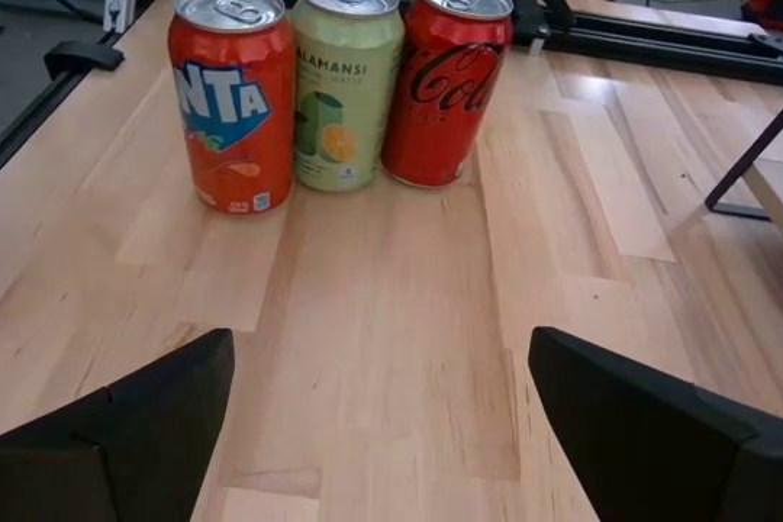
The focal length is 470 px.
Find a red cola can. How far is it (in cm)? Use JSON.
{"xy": [457, 29], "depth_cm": 26.0}
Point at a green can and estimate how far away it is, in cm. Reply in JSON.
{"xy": [348, 29], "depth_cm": 24.8}
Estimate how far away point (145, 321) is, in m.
0.254
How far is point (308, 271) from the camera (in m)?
0.288
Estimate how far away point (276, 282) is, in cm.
28.0
